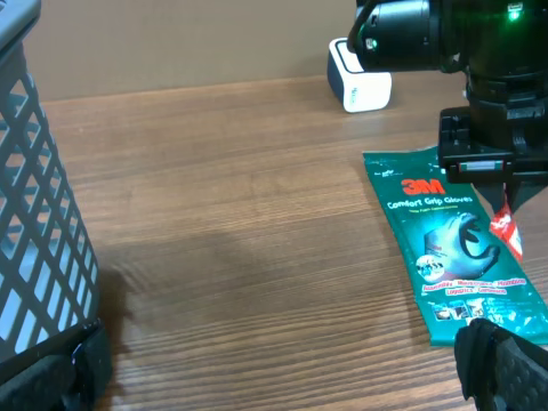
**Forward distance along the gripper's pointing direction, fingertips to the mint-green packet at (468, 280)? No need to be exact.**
About 25 cm

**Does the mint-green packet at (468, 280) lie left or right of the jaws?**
Right

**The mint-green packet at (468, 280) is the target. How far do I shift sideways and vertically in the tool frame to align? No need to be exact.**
Right by 19 cm, down by 17 cm

